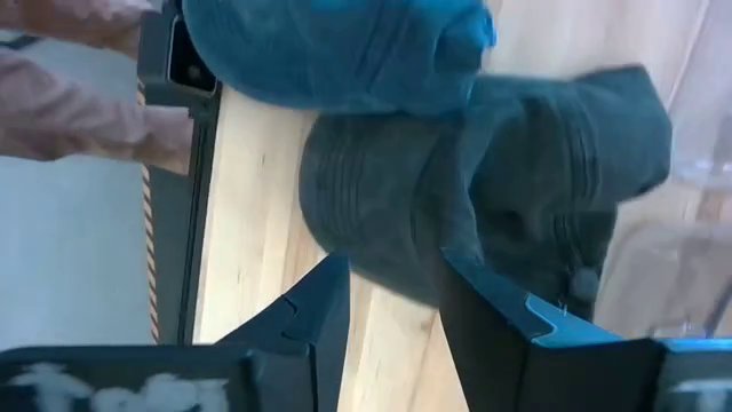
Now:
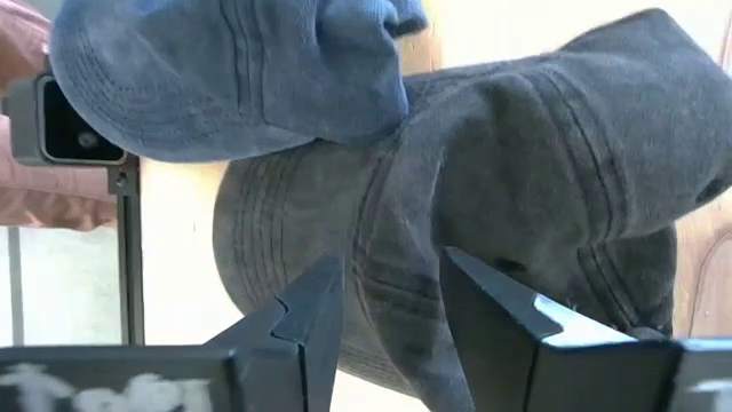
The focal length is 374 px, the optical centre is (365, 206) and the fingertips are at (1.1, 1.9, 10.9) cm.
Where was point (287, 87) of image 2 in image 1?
[398, 74]
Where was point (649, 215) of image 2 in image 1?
[605, 199]
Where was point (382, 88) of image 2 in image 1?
[462, 87]
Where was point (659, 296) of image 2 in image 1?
[598, 252]
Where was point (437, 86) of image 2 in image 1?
[489, 88]
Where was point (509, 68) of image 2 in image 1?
[540, 86]
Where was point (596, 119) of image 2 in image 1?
[590, 133]
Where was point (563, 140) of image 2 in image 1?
[568, 142]
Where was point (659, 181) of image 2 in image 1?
[616, 178]
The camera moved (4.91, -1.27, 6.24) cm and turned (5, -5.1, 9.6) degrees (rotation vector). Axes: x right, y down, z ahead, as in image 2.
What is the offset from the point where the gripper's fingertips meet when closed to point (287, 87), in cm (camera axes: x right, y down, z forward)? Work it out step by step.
Same point in image 1: (398, 74)
Lens distortion: small
Corrected for the turn = (398, 74) rotated by (-5, 5.1, -9.6) degrees = (411, 102)
Parallax in x = 411 − 287 = 124 px
Pixels from centre = 411 − 365 = 46 px
Depth = (focal length × move right − pixels from centre × move ahead) / parallax = (374 × 4.91 − 46 × 6.24) / 124 = (1836.34 − 287.04) / 124 = 1549.3 / 124 = 12.5 cm
Right of the camera = (x − centre x) × depth / focal length = (287 − 365) × 12.5 / 374 = -2.6 cm
Down from the camera = (y − centre y) × depth / focal length = (87 − 206) × 12.5 / 374 = -4.0 cm
From the fingertips = (right, down, depth) − fingertips = (-2.6, -4.0, 12.5) − (1.1, 1.9, 10.9) = (-3.7, -5.9, 1.6) cm
Between the fingers? no
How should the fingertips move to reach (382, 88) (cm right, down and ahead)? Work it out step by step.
Same point in image 1: (462, 87)
Lens distortion: small
Corrected for the turn = (462, 87) rotated by (-5, 5.1, -9.6) degrees = (477, 102)
Parallax in x = 477 − 382 = 95 px
Pixels from centre = 477 − 365 = 112 px
Depth = (focal length × move right − pixels from centre × move ahead) / parallax = (374 × 4.91 − 112 × 6.24) / 95 = (1836.34 − 698.88) / 95 = 1137.46 / 95 = 12.0 cm
Right of the camera = (x − centre x) × depth / focal length = (382 − 365) × 12.0 / 374 = 0.5 cm
Down from the camera = (y − centre y) × depth / focal length = (88 − 206) × 12.0 / 374 = -3.8 cm
From the fingertips = (right, down, depth) − fingertips = (0.5, -3.8, 12.0) − (1.1, 1.9, 10.9) = (-0.6, -5.7, 1.1) cm
Between the fingers? no
